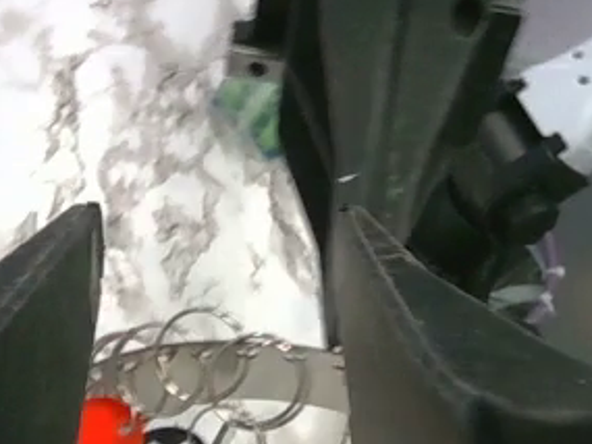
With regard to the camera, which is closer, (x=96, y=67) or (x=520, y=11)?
(x=520, y=11)

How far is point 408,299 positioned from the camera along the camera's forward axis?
10.1 cm

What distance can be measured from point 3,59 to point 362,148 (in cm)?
42.8

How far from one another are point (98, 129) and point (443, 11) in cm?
40.0

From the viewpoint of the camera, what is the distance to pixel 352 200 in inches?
7.34

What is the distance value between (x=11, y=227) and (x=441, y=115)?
1.155 feet

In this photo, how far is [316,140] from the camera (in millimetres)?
209

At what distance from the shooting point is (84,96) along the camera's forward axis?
557 millimetres

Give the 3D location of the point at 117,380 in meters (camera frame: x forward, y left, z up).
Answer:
(0.204, 0.044, -0.039)

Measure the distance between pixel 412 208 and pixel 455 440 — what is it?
0.13 m

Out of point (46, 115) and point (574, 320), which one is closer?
point (46, 115)

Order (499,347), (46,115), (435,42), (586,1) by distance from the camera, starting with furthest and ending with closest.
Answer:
(586,1), (46,115), (435,42), (499,347)

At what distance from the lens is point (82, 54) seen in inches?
22.77

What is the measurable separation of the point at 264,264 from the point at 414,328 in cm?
45.5

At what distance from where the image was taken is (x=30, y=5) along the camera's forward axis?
58.4cm

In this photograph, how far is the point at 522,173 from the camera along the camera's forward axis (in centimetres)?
51.2

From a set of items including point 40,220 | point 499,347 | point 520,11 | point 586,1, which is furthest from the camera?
point 586,1

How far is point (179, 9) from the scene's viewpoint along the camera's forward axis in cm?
65.7

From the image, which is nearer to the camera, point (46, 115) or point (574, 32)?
point (46, 115)

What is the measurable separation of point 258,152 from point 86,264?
474mm

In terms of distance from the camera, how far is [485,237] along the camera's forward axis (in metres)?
0.56

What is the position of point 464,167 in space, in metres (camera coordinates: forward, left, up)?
(0.537, -0.109, 0.037)

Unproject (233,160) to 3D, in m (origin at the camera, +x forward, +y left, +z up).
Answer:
(0.585, 0.045, 0.045)
